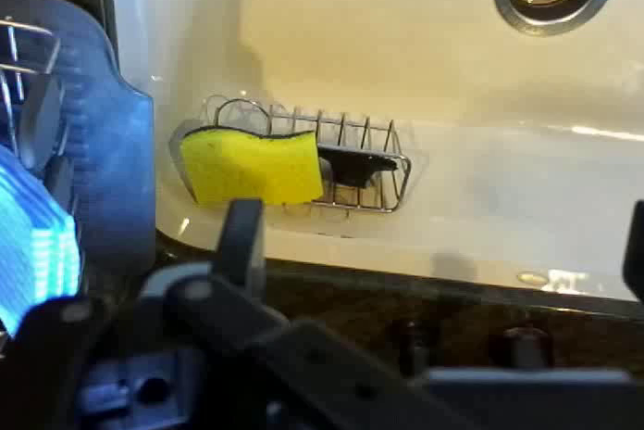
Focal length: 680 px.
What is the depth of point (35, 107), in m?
0.344
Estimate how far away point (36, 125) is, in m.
0.341
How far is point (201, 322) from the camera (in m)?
0.106
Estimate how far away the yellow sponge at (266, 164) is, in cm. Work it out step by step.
Actual size: about 11.7 cm
Edge pixels: (184, 166), (318, 164)
Size in the image = sqrt((318 - 184)^2 + (166 - 164)^2) = 134 px
Depth = focal length * actual size / size in the image = 680 * 11.7 / 134 = 59.4 cm
